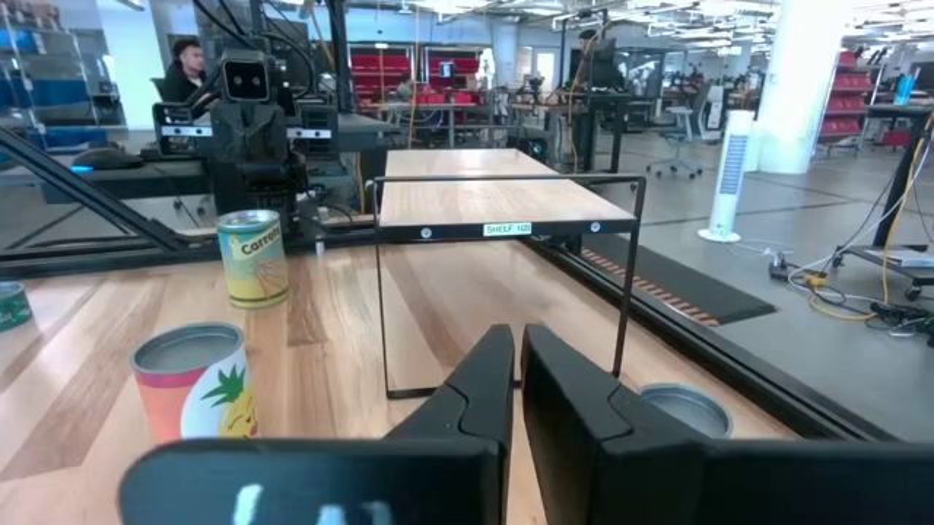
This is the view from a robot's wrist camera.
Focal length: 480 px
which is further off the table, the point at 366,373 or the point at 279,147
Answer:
point at 279,147
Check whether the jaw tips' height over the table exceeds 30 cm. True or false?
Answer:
false
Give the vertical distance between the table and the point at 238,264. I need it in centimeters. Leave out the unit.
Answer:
5.4
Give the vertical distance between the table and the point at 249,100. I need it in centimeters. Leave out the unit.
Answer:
22.3
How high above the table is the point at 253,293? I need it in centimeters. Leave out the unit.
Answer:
1.6
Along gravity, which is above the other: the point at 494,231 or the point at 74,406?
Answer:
point at 494,231
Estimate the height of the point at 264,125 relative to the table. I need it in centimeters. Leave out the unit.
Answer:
19.9
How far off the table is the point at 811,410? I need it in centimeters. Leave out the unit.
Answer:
1.7
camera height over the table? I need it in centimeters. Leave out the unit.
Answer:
24.5
